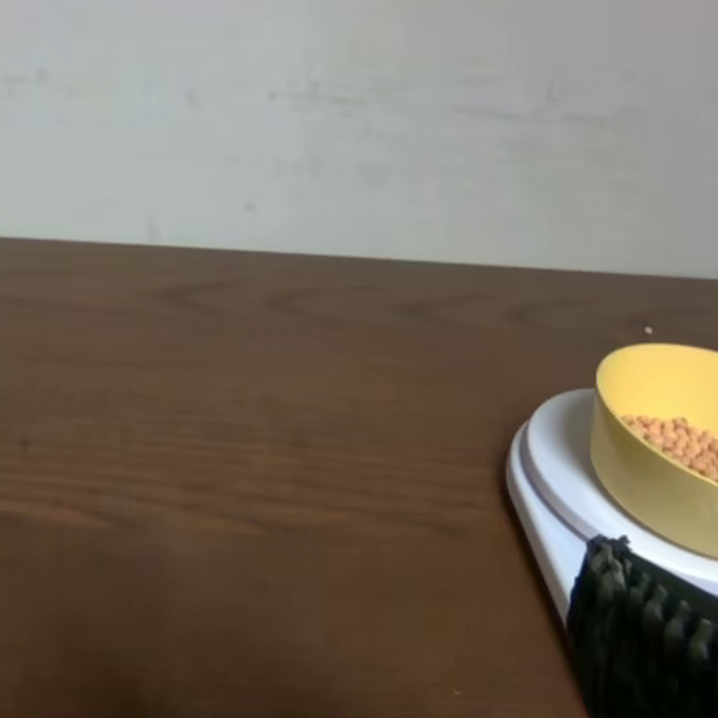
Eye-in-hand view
### By how much, and which way, is the pale yellow bowl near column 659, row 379 off to the side of the gripper?
Right: 20.7 centimetres.

### Distance of the pale yellow bowl from the lens?
34.1 centimetres.

